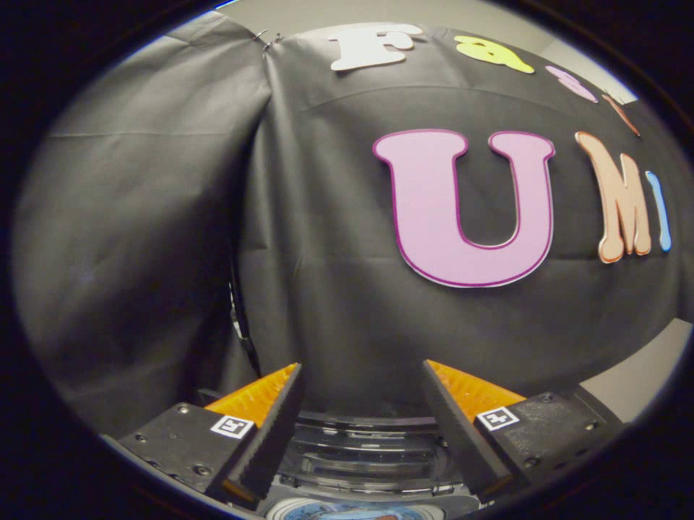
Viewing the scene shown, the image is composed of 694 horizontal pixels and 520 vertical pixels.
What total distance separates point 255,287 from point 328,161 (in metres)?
0.300

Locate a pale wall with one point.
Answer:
[641, 383]

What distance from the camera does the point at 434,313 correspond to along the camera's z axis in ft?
1.224

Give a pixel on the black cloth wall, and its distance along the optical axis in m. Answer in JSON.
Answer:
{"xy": [329, 274], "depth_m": 0.425}

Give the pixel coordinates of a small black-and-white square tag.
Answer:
(232, 426)

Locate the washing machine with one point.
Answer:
(366, 440)

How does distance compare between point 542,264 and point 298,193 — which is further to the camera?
point 298,193

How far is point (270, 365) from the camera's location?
15.87 inches

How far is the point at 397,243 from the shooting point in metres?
0.386

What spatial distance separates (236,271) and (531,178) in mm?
554

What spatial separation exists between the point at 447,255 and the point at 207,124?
49.3cm

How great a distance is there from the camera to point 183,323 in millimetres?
267

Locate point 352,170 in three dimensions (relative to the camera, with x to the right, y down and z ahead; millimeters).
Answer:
(7, -188, 407)

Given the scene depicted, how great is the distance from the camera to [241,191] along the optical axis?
15.20 inches

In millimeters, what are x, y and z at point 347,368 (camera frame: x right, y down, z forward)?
(-3, 244, 420)

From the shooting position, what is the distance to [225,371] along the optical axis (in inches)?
12.48

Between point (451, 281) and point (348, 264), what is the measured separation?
178 mm

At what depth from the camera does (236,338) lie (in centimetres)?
36.6

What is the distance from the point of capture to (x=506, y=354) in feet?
1.112
